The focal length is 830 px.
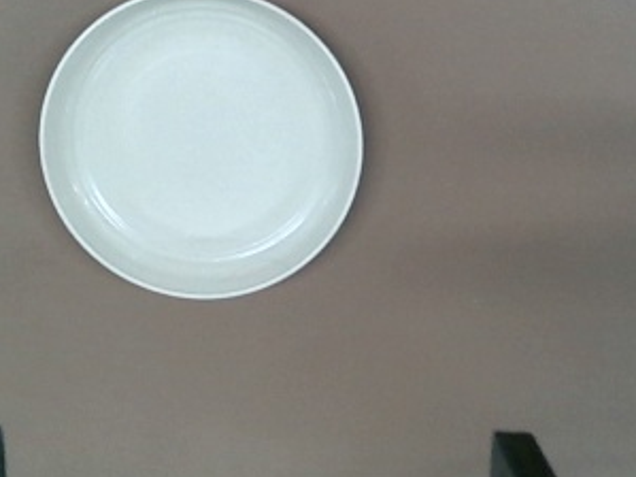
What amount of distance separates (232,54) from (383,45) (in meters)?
0.095

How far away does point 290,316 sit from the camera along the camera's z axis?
57.4 cm

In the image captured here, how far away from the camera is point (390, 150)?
53.3 centimetres

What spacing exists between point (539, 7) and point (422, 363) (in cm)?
25.4

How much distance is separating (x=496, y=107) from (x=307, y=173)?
0.129 meters

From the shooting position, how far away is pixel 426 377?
23.35 inches

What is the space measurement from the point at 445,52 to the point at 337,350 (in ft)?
0.713

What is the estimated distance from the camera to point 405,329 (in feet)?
1.900

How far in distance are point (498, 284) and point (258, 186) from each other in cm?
17.8

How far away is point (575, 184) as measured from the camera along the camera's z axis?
0.545 m

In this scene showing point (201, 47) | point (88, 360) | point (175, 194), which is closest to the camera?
point (201, 47)

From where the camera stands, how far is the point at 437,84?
20.44 inches

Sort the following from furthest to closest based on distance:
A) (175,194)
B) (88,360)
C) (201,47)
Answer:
(88,360)
(175,194)
(201,47)

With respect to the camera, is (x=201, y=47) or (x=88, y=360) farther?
(x=88, y=360)

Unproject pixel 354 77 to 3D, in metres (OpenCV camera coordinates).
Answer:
(0.023, -0.102, 0.516)

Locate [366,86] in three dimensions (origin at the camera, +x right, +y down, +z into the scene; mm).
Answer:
(31, -97, 518)

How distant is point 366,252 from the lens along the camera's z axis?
558 mm

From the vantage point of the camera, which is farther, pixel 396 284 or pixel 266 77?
pixel 396 284

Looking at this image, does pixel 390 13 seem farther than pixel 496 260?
No

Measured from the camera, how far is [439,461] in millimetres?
617

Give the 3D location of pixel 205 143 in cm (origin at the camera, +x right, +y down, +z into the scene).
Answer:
(-7.2, -6.1, 52.4)

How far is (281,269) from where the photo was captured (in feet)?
1.766

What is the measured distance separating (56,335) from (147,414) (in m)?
0.086
